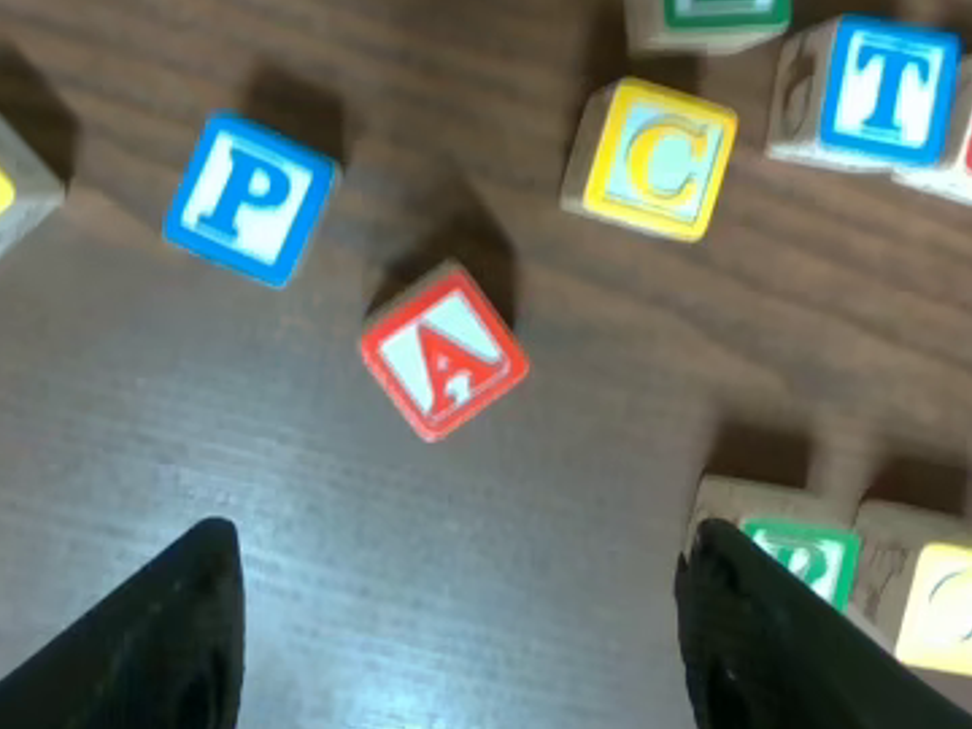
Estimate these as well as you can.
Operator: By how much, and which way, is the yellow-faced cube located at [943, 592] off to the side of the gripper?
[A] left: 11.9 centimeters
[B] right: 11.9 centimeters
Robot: [B]
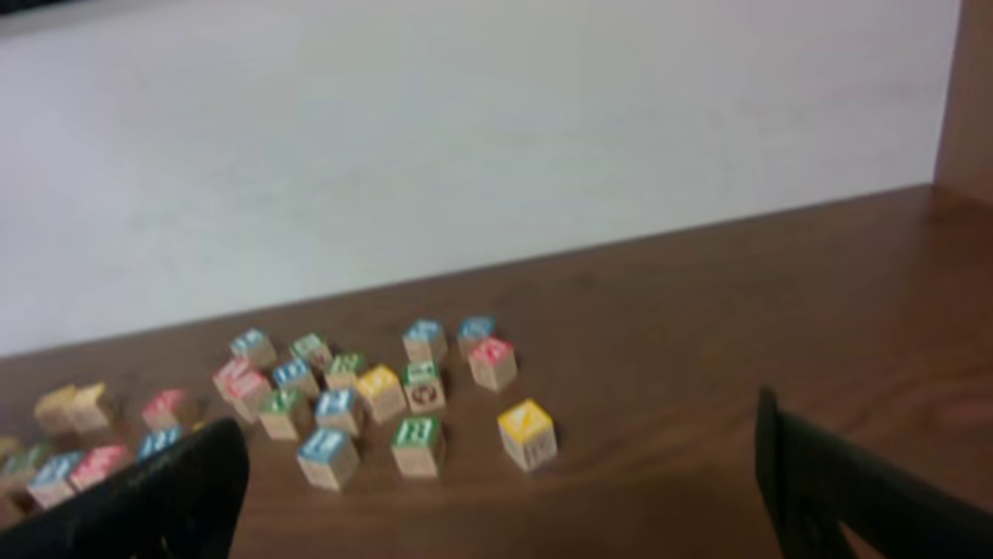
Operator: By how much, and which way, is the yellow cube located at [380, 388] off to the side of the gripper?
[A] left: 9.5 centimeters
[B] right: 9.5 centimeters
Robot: [A]
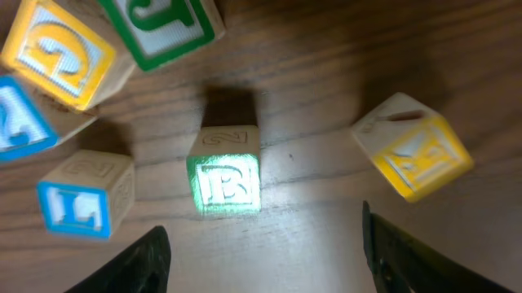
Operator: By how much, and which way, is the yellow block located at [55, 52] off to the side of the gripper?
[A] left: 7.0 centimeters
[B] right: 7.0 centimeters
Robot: [A]
